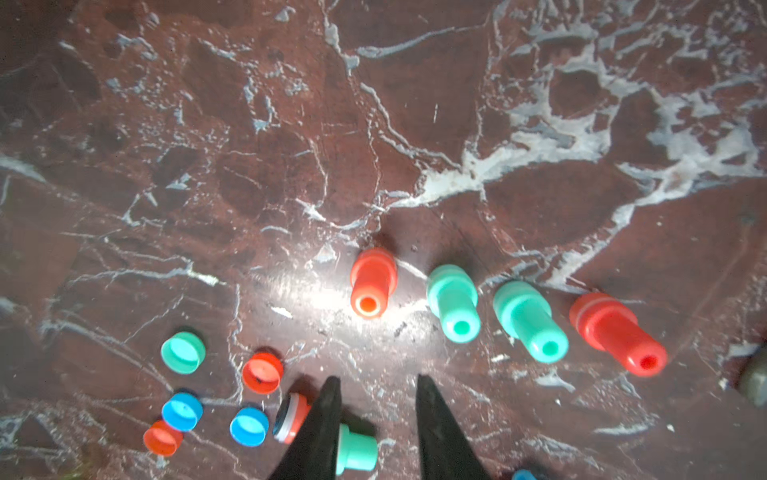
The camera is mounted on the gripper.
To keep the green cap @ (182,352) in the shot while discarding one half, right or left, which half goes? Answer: right
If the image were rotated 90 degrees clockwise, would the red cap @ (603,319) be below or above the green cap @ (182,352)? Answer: below
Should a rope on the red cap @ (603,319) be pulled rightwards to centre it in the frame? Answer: no
